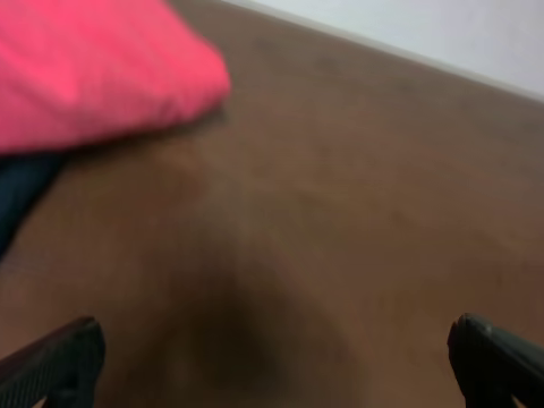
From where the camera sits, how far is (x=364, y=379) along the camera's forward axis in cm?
22.3

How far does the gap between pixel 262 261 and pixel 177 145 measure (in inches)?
4.97

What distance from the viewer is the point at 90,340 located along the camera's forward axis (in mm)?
90

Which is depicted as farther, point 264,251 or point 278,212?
point 278,212

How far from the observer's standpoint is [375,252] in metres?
0.289

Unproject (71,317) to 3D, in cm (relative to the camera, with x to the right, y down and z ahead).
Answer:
(-11.1, 6.3, 20.5)

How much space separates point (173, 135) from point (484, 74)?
49.9 centimetres

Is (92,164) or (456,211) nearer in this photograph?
(92,164)

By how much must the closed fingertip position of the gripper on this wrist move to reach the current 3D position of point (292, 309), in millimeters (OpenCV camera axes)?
(13, 35, 145)

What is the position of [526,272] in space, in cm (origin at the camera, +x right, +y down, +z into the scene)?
(22.4, 6.0, 31.7)

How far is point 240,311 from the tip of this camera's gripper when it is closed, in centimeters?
14.2

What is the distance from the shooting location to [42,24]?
0.695 feet

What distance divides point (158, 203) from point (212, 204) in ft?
0.129

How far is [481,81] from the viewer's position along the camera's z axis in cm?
56.4

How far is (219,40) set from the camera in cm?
44.0

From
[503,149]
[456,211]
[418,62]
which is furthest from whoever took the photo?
[418,62]

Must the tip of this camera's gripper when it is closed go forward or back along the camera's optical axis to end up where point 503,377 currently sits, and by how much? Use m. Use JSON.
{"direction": "back", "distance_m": 0.021}

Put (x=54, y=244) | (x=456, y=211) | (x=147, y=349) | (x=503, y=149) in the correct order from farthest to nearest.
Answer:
(x=503, y=149) → (x=456, y=211) → (x=54, y=244) → (x=147, y=349)

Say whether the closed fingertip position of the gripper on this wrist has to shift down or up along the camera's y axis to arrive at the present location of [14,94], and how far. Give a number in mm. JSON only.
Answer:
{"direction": "up", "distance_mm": 93}

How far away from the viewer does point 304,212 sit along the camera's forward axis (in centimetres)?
29.8

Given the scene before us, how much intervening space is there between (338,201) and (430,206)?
0.311 ft

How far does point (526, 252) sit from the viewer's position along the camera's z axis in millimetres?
335

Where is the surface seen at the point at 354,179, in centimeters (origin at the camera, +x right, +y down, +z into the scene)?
(7.6, -2.2, 34.0)

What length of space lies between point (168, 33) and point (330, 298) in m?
0.225

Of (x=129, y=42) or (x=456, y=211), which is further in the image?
(x=456, y=211)

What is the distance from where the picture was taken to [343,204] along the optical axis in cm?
31.5

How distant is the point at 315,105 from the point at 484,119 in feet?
0.822
